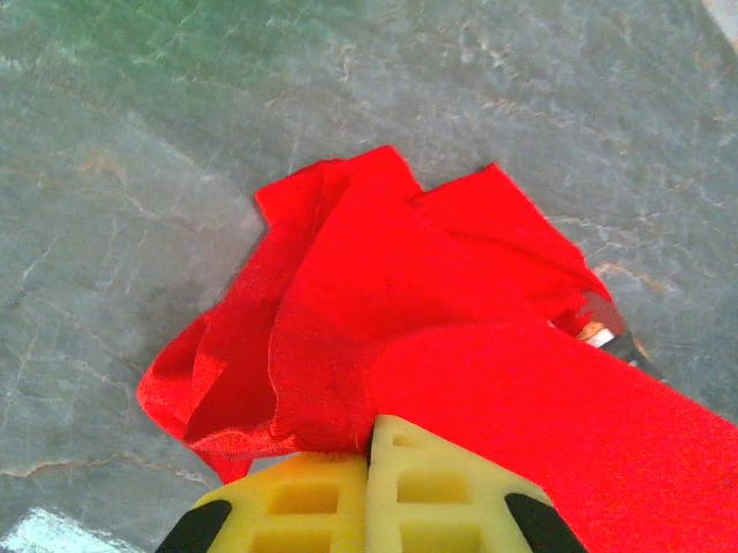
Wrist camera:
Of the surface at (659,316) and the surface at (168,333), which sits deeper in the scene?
The surface at (659,316), it's more distant.
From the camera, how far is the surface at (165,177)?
The surface at (165,177) sits about 215 millimeters away.
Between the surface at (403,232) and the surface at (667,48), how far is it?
Best guess: 318 millimeters.
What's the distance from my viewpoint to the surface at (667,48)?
It's 372 millimeters away.
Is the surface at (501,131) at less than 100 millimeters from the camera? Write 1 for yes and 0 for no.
0
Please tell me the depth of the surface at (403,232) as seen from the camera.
Depth: 230 millimeters.
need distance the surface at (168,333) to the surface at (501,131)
My estimate is 235 millimeters.
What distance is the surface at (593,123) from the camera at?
Roughly 332 millimeters from the viewpoint.
